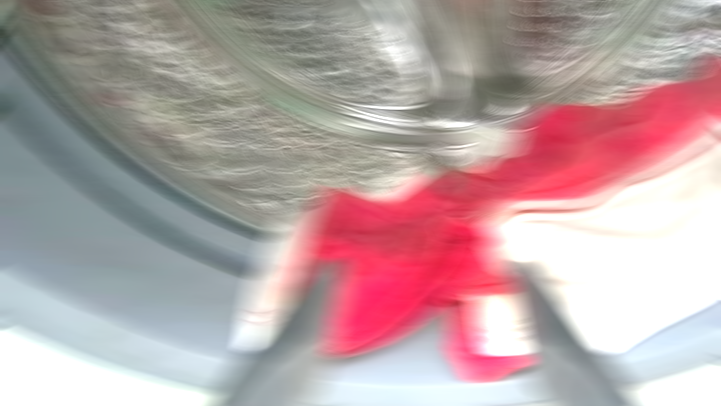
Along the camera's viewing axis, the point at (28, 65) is 178 mm out.
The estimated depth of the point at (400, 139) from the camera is 484 mm.
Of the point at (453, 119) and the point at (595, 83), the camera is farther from the point at (453, 119).
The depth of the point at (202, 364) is 168 mm.
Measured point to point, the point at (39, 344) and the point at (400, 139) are 378 mm apart.
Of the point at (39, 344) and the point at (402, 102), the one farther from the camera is the point at (402, 102).
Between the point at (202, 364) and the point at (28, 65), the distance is 129 mm.
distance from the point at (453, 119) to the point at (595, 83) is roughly 153 mm
